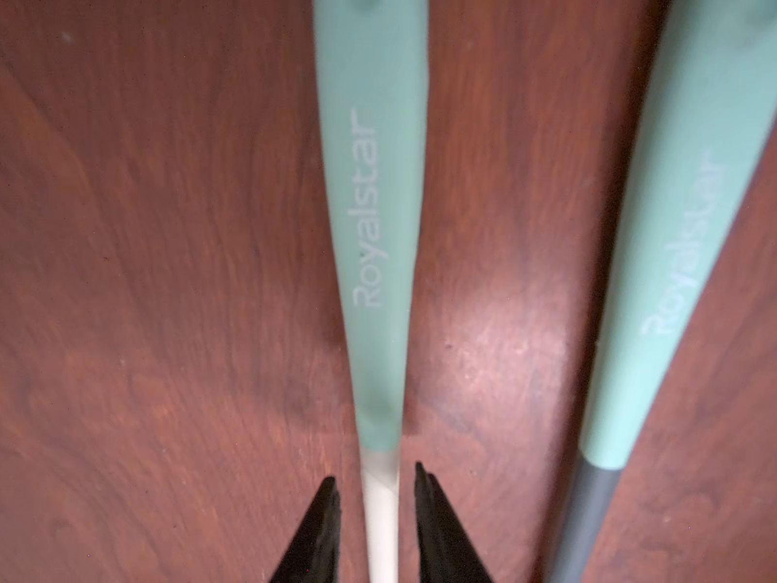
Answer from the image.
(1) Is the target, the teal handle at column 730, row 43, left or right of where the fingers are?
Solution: right
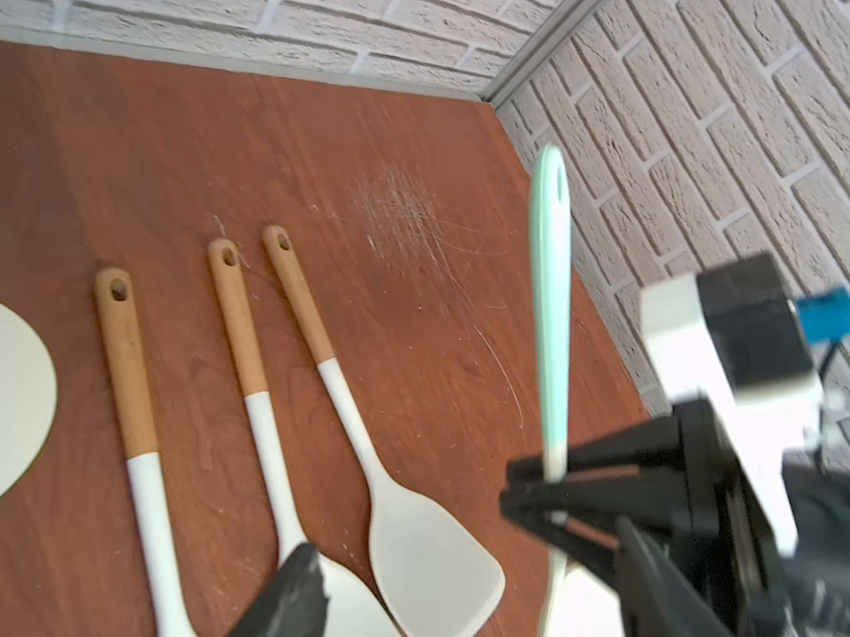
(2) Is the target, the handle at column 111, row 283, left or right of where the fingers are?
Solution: left
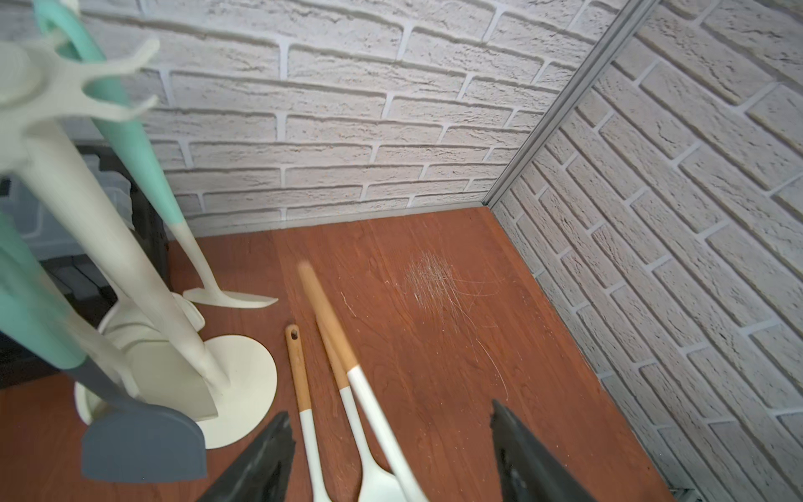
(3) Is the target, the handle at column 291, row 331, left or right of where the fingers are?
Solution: left
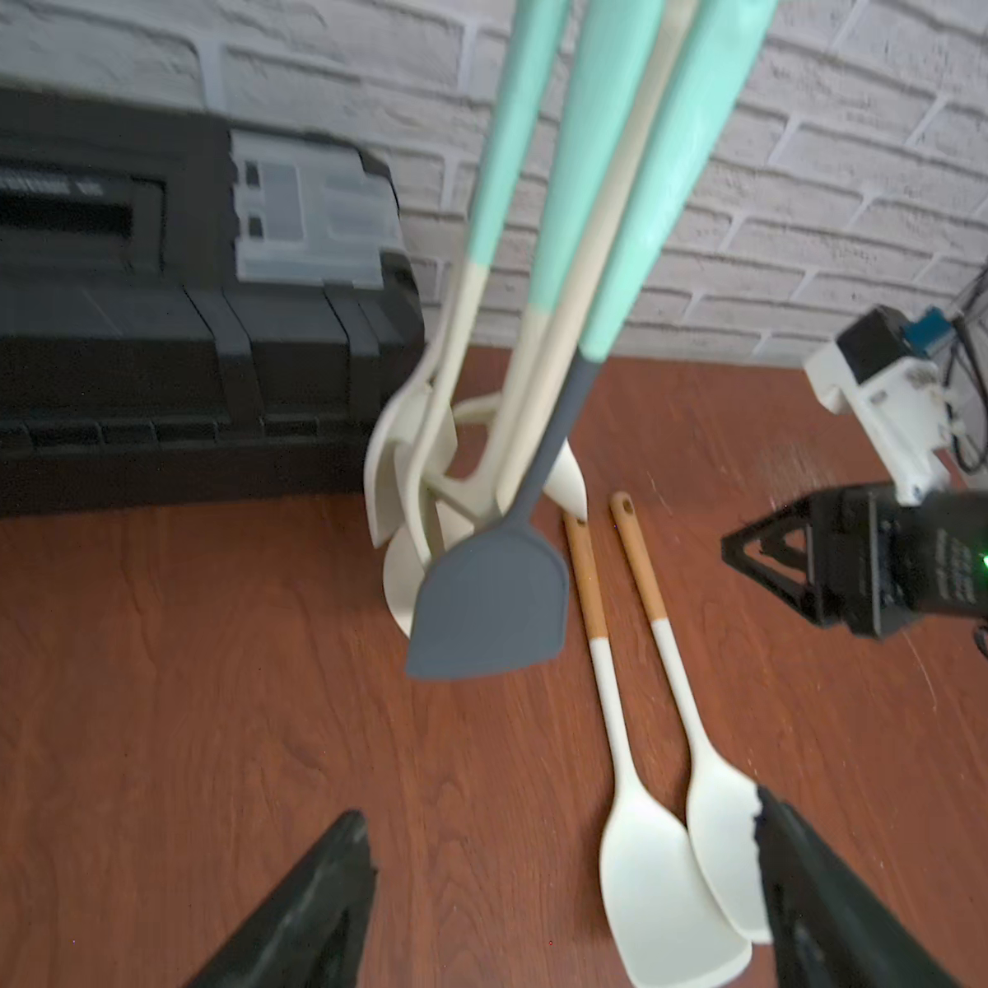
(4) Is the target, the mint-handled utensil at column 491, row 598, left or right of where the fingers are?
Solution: left
